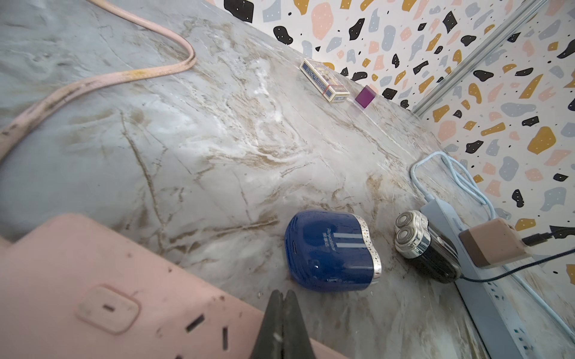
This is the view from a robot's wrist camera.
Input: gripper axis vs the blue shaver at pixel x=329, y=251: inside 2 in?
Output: Yes.
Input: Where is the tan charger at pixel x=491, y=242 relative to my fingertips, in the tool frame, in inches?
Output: Right by 9.1 in, then down by 2.5 in, then forward by 4.3 in.
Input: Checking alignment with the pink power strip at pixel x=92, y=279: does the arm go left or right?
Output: Left.
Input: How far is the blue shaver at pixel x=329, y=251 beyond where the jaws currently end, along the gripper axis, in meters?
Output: 0.037 m.
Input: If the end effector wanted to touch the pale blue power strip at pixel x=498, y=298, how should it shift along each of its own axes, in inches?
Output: Right by 9.2 in, then down by 4.4 in, then forward by 3.2 in.
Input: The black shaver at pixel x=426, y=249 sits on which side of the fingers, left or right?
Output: Right.
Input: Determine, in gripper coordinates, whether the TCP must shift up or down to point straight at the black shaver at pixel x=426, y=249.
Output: Down.
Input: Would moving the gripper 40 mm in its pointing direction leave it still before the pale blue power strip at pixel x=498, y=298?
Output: Yes.
